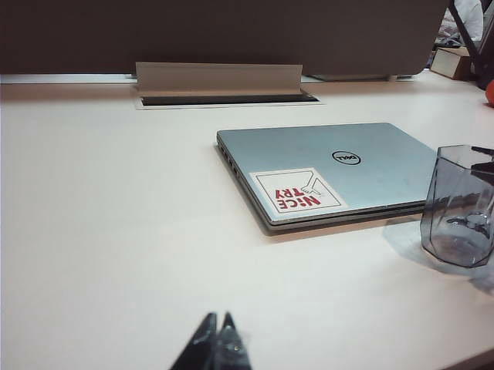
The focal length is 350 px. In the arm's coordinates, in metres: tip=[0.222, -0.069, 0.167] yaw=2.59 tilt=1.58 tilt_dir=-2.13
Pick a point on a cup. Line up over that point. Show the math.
Cup: pixel (457, 233)
Spot straight below the gripper: below the picture
Gap right in the picture ≈ 0.213 m
Gap up in the picture ≈ 0.212 m
Picture right, in the arm's axes = (cos(yaw), sin(yaw)) = (cos(2.59), sin(2.59)) = (-0.852, 0.524)
Picture up, in the arm's axes = (-sin(yaw), cos(yaw)) = (-0.524, -0.852)
Move = gap right × picture right + gap up × picture up = 0.213 × (-0.852, 0.524) + 0.212 × (-0.524, -0.852) = (-0.293, -0.069) m
Target = tip + move = (0.222, -0.069) + (-0.293, -0.069) = (-0.071, -0.138) m
Distance to move = √((-0.293)² + (-0.069)²) = 0.301 m
Lined up before moving (within 0.02 m)? 0.301 ≥ 0.02, so no
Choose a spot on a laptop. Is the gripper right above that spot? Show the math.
Laptop: pixel (311, 175)
Spot straight below the gripper: below the picture
Gap right in the picture ≈ 0.089 m
Gap up in the picture ≈ 0.330 m
Picture right, in the arm's axes = (cos(yaw), sin(yaw)) = (cos(2.59), sin(2.59)) = (-0.852, 0.524)
Picture up, in the arm's axes = (-sin(yaw), cos(yaw)) = (-0.524, -0.852)
Move = gap right × picture right + gap up × picture up = 0.089 × (-0.852, 0.524) + 0.330 × (-0.524, -0.852) = (-0.249, -0.235) m
Target = tip + move = (0.222, -0.069) + (-0.249, -0.235) = (-0.027, -0.304) m
Distance to move = √((-0.249)² + (-0.235)²) = 0.342 m
Lined up (within 0.02 m)? 0.342 ≥ 0.02, so no
